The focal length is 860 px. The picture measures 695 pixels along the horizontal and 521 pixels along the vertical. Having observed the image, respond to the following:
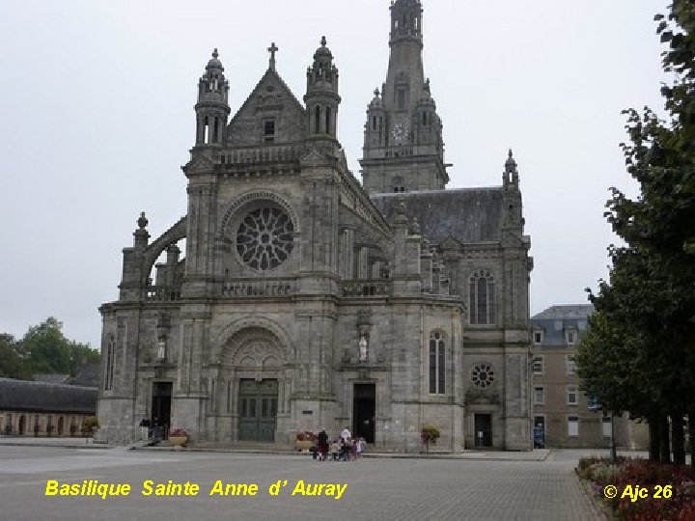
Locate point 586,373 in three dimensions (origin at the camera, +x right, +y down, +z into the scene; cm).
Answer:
(1029, 488, 3709)

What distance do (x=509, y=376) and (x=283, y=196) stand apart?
72.4 feet

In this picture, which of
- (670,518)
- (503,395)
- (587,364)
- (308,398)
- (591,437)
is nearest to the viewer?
(670,518)

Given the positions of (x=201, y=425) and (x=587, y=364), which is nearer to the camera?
(x=587, y=364)

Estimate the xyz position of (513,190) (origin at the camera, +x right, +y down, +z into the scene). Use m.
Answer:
(12.63, -5.34, 65.75)

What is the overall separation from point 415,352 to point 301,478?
22.6m

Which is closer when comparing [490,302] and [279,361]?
[279,361]

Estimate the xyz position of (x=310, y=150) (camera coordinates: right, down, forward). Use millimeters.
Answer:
(-2138, -6302, 49562)

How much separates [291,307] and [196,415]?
8.03 m

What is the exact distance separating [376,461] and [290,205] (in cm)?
1757

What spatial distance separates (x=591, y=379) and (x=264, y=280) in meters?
21.2

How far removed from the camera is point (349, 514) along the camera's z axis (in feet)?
54.8

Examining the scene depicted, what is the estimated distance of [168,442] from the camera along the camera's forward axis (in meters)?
49.0

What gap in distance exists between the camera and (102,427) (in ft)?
172

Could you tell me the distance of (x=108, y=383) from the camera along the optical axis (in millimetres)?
53281

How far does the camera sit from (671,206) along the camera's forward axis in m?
12.4

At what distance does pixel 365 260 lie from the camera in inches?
2302

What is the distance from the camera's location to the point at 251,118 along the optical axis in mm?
52812

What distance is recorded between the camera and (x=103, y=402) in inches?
2085

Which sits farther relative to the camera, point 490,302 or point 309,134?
point 490,302

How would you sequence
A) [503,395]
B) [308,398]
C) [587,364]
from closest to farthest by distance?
[587,364] < [308,398] < [503,395]

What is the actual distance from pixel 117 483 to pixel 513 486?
1114cm

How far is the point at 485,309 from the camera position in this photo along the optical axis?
211ft
